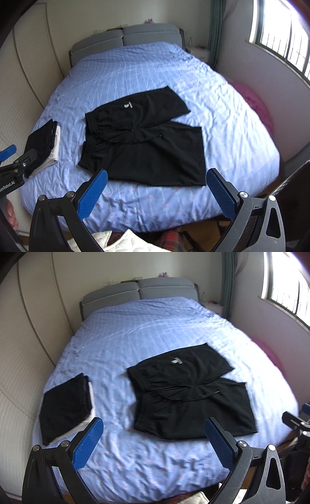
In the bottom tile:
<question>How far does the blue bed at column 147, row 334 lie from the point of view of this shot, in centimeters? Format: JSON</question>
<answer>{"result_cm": 83.7}</answer>
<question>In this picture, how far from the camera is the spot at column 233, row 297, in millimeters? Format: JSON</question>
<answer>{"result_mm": 1442}</answer>
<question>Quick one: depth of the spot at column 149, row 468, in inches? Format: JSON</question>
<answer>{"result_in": 12.8}</answer>
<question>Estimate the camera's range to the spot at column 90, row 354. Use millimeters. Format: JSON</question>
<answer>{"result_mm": 753}</answer>
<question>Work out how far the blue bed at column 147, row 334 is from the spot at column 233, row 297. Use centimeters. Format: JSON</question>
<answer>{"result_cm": 189.1}</answer>
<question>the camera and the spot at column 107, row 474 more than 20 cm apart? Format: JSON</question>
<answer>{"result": true}</answer>
